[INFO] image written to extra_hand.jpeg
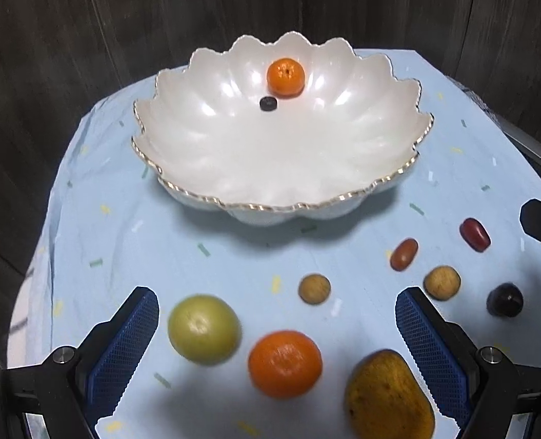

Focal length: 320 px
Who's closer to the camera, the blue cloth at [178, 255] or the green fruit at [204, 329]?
green fruit
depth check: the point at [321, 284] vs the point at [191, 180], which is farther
point at [191, 180]
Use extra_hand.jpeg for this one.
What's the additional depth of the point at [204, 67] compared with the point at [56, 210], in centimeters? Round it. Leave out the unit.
6
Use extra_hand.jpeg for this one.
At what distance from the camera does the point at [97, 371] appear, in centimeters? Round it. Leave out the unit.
7
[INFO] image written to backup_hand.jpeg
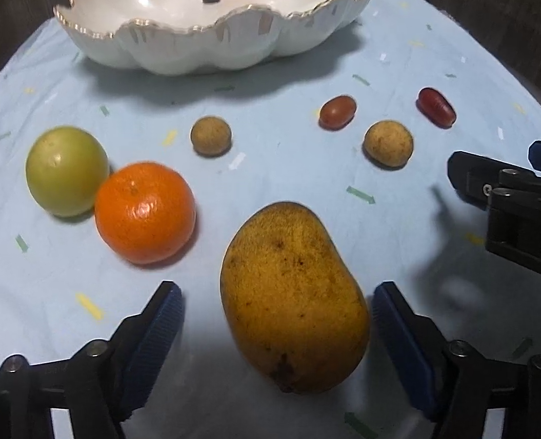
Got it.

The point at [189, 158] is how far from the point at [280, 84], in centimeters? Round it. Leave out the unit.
9
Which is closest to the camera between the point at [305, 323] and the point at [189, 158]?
point at [305, 323]
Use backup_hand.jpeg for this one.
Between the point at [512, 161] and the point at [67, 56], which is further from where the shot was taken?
point at [67, 56]
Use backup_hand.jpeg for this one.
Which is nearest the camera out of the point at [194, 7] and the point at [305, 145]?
point at [305, 145]
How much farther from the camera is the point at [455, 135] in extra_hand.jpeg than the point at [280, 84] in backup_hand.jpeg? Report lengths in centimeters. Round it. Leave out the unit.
11
